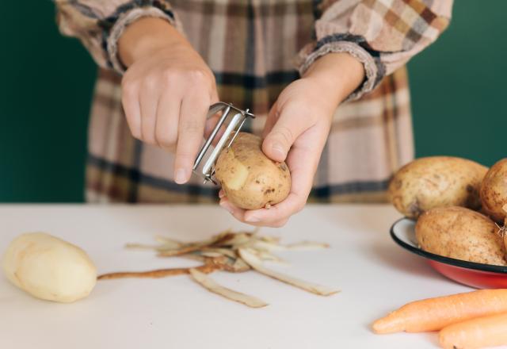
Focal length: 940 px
Question: Please compare the vegetable peeler and the shirt cuff near (352, 50) and say which is nearer to the camera.
Answer: Of the shirt cuff near (352, 50) and the vegetable peeler, the one nearer the lens is the vegetable peeler.

Question: Which has the larger depth value, the surface at (195, 38) or the potato near (436, 185)?
Answer: Between the potato near (436, 185) and the surface at (195, 38), the one that lies farther from the camera is the surface at (195, 38).

Question: From where this photo was taken, how far away is the pile of potato peel near (229, 259)?
Answer: The distance from the camera to the pile of potato peel near (229, 259) is 80.8 cm.

Question: Now find how far the vegetable peeler near (223, 139) is from the shirt cuff near (352, 50).
Answer: The distance from the shirt cuff near (352, 50) to the vegetable peeler near (223, 139) is 20.1 cm.

Question: Answer this for the image: the surface at (268, 167) closer to the camera than the surface at (266, 101)? (Y/N)
Answer: Y

Question: Can you estimate how far the potato near (436, 185) is from the pile of potato peel near (229, 259)?
Answer: The real-world distance between the pile of potato peel near (229, 259) and the potato near (436, 185) is approximately 19.0 cm.

